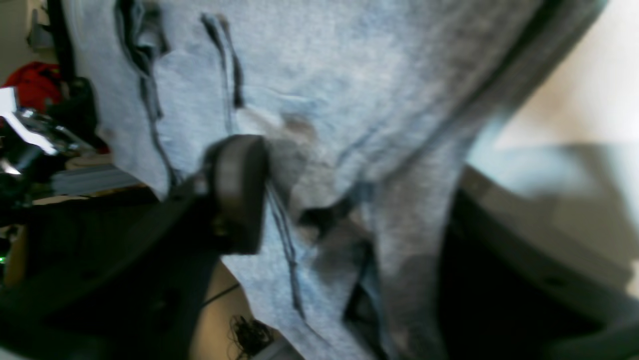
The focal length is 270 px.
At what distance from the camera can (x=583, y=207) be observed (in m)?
0.066

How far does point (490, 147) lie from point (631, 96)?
0.027 m

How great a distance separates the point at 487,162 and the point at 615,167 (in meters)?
0.025

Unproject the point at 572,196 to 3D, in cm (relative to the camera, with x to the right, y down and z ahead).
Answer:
(6.3, 0.4, 6.7)

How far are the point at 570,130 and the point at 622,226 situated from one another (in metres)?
0.025

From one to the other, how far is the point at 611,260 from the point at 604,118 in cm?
3.4

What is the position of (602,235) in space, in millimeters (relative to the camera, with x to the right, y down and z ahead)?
(68, 13, 65)

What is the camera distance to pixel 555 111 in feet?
0.215

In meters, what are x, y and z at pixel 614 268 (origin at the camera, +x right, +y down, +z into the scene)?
(0.071, 0.021, 0.065)

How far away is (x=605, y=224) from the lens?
0.064 meters

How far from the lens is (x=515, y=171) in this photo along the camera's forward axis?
2.92 inches

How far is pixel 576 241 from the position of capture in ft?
0.226

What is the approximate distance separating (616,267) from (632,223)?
0.039 ft

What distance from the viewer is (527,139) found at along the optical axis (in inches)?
2.78

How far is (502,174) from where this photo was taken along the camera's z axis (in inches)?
3.02

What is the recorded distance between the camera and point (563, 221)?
70 mm

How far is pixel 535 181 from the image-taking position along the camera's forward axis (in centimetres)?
7.2

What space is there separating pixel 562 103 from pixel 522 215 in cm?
3.0
